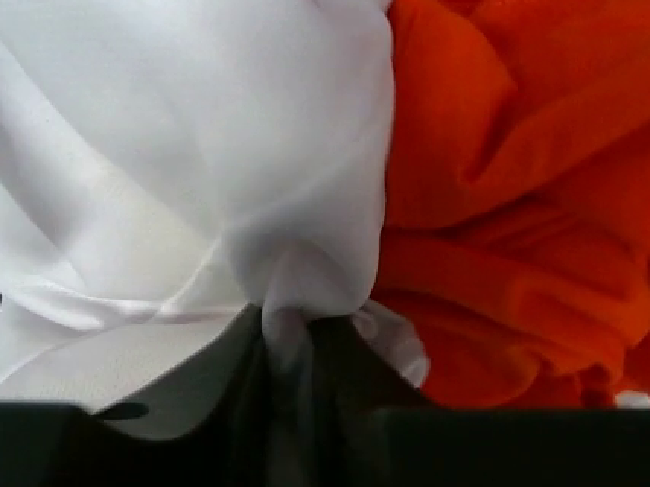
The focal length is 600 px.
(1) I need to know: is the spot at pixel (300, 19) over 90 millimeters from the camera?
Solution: yes
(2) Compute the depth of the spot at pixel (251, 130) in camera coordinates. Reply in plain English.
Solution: 124 millimeters or so.
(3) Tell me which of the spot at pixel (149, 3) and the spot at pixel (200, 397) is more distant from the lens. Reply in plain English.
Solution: Looks like the spot at pixel (149, 3).
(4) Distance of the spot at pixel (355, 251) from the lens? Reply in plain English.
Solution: 131 millimeters or so.
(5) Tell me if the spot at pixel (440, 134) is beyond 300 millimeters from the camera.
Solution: no
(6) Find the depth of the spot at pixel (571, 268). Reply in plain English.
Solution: About 138 millimeters.
